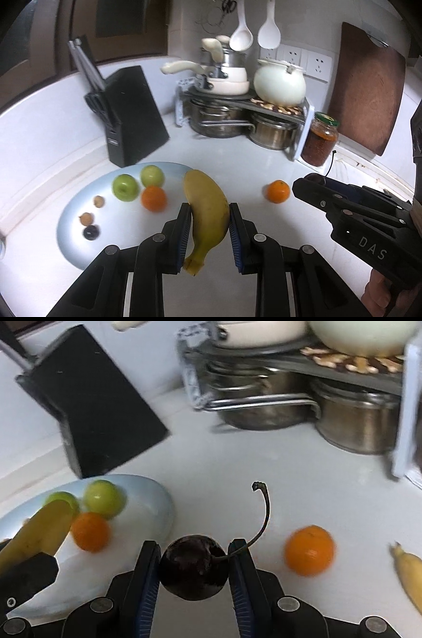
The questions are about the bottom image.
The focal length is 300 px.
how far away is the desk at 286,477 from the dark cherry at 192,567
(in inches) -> about 11.5 inches
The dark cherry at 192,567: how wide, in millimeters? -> about 27 millimeters
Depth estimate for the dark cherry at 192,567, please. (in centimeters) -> about 10.5 centimeters
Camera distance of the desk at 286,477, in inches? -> about 14.6 inches
